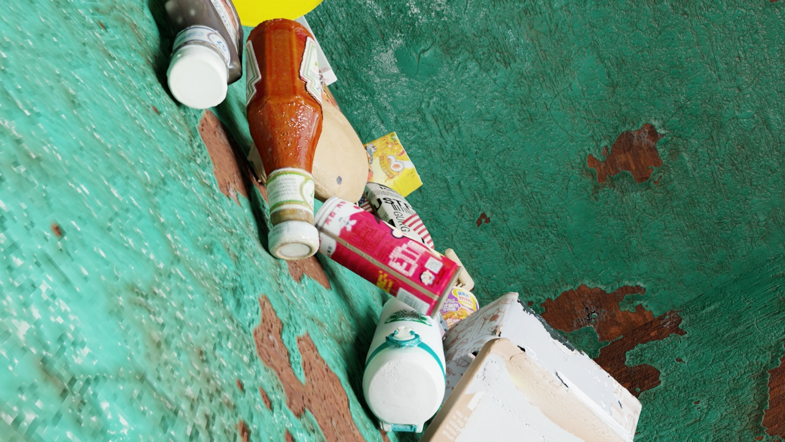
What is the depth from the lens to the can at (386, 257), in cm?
49.8
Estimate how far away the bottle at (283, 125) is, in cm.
43.1
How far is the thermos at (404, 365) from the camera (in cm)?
50.2
